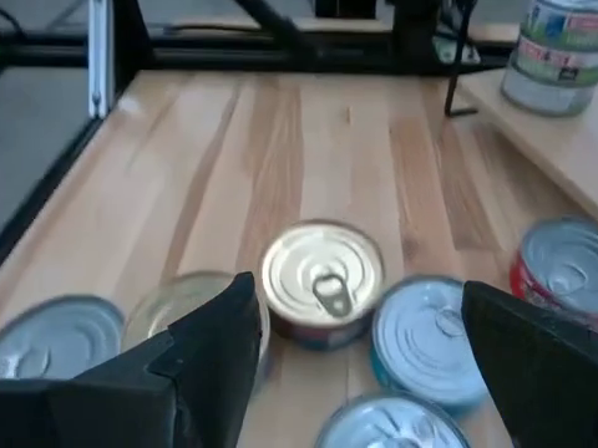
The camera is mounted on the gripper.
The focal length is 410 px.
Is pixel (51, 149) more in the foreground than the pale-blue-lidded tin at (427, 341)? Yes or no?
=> No
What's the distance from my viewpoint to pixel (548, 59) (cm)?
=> 32.9 cm
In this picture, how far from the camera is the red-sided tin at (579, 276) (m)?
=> 0.266 m
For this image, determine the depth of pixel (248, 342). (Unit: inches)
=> 3.7 in
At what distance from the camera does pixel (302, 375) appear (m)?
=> 0.260 m
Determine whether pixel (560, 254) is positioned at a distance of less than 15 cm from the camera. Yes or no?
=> No
